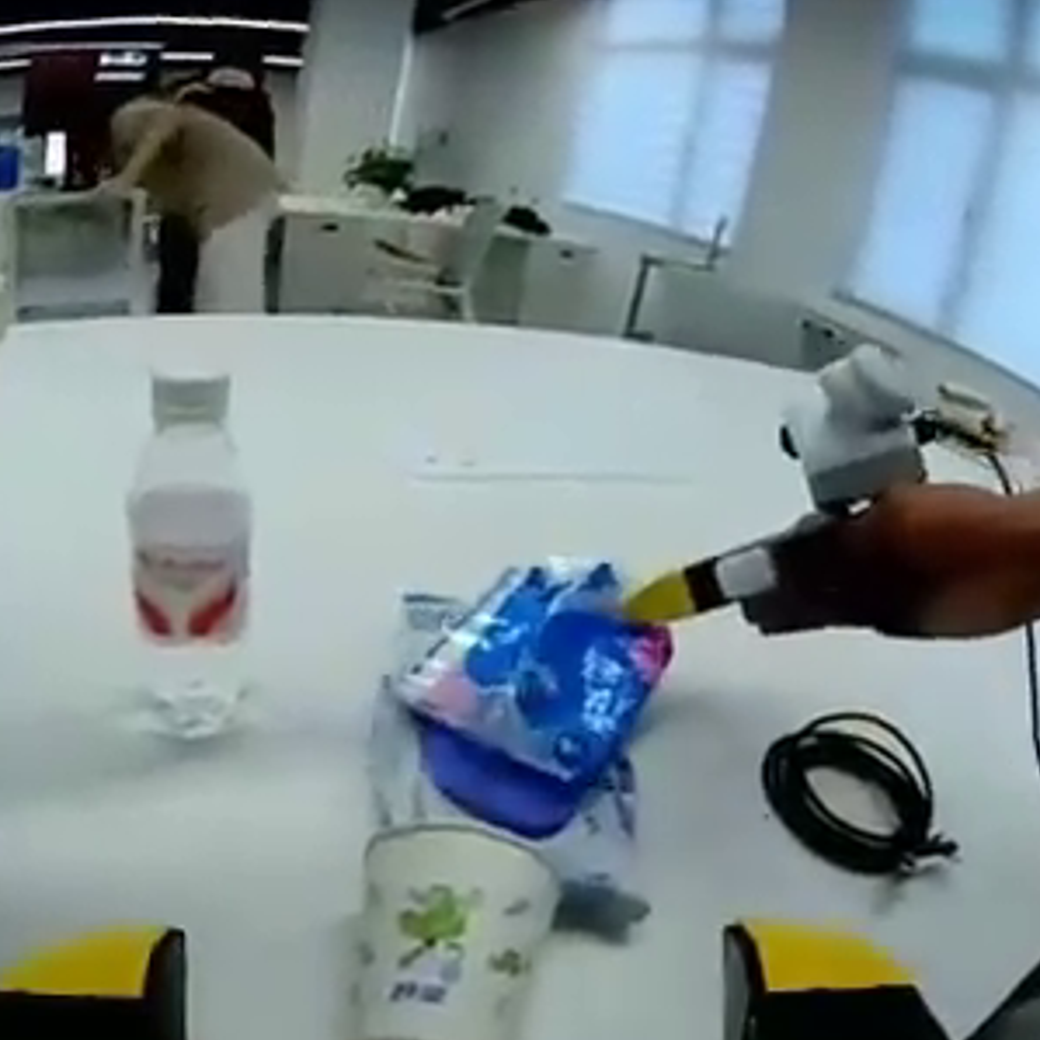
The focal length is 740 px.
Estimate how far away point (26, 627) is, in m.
0.376
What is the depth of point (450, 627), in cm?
40.8
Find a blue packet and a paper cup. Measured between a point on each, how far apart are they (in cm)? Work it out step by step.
Blue packet: at (547, 680), depth: about 35.9 cm
Paper cup: at (460, 899), depth: about 22.5 cm
Difference in the image plane: about 7.4 cm
Depth difference = 35.9 - 22.5 = 13.4 cm
Straight-line distance = sqrt(difference in the image plane^2 + depth difference^2) = sqrt(7.4^2 + 13.4^2) = 15.3 cm
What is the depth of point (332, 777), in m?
0.333
